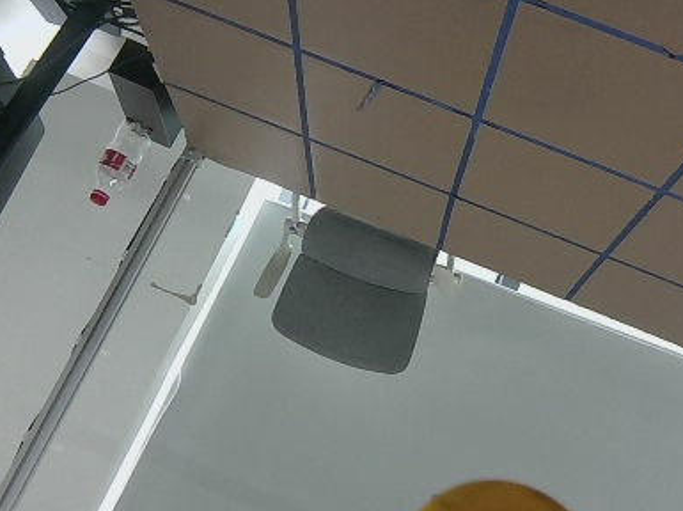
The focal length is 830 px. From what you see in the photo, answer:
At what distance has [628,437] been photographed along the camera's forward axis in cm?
229.7

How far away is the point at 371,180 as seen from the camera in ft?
4.273

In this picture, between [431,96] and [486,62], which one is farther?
[431,96]

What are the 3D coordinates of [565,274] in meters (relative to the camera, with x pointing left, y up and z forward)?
(-0.364, -0.030, 1.325)

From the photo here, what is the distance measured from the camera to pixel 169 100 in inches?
56.61

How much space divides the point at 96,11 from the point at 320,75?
427 millimetres

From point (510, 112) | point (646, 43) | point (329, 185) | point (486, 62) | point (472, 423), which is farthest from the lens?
point (472, 423)

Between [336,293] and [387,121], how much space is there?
128.8cm

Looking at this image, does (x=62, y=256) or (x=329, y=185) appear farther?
(x=62, y=256)

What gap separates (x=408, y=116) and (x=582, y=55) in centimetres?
29.7

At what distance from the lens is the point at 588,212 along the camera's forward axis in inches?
43.23

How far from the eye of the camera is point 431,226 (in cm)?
136.9

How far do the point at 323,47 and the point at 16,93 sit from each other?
519mm

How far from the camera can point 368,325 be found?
2.315 m

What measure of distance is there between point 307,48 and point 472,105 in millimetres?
215

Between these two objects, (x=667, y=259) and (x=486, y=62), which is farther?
(x=667, y=259)

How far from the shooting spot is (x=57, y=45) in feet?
4.152

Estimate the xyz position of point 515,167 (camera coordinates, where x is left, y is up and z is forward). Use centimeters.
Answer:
(-22.8, 11.6, 107.4)

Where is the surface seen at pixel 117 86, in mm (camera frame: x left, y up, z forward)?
(375, 285, 1424)

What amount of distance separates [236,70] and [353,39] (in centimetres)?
24.9

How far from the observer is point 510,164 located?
1071 mm

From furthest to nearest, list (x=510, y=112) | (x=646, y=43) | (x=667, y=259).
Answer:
1. (x=667, y=259)
2. (x=510, y=112)
3. (x=646, y=43)

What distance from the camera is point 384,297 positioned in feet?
7.665
